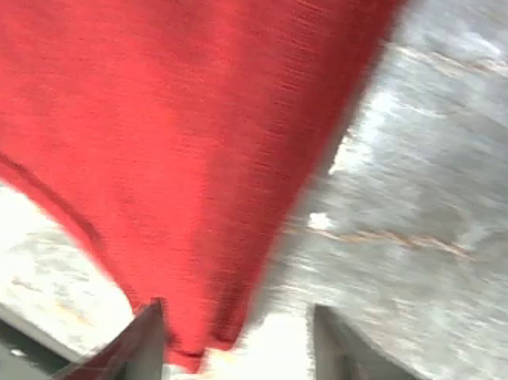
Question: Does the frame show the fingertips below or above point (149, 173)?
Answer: below

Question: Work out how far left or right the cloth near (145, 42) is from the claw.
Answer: 2.8 centimetres left

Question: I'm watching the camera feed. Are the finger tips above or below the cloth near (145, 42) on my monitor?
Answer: below

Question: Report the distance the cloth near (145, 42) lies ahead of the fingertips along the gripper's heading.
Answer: 8.1 centimetres

